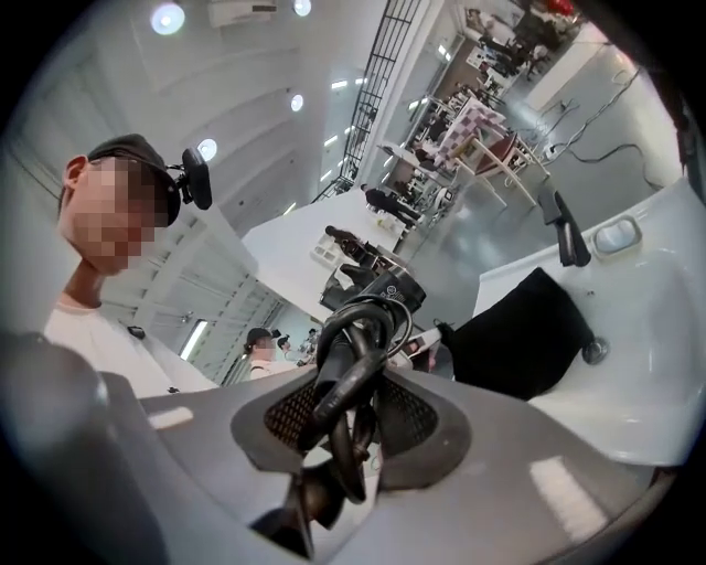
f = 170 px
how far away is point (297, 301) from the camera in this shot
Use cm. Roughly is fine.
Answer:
About 303cm.
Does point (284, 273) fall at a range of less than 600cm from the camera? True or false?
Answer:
True.
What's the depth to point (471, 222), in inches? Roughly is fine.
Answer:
About 62in.
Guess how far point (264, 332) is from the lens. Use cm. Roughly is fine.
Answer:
About 112cm.
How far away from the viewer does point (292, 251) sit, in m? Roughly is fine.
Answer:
About 3.61m.
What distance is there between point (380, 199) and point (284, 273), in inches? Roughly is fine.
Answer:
About 106in.
